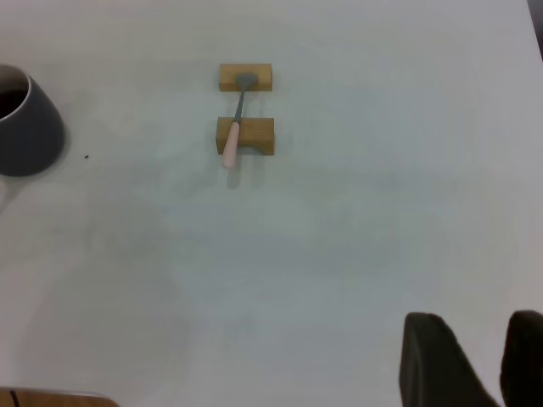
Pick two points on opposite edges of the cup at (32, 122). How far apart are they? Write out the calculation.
Physical size ≈ 10.2 cm
Opposite edges: (32, 78), (32, 175)
Size in pixels = 175 - 78 = 97 px
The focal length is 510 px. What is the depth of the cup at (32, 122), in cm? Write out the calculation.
Depth = focal length × physical size / size in pixels = 510 × 10.2 / 97 = 53.6 cm
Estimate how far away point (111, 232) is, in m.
0.515
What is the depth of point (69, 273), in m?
0.495
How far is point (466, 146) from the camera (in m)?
0.567
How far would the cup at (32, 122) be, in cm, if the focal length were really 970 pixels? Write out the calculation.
Depth = focal length × physical size / size in pixels = 970 × 10.2 / 97 = 102.0 cm
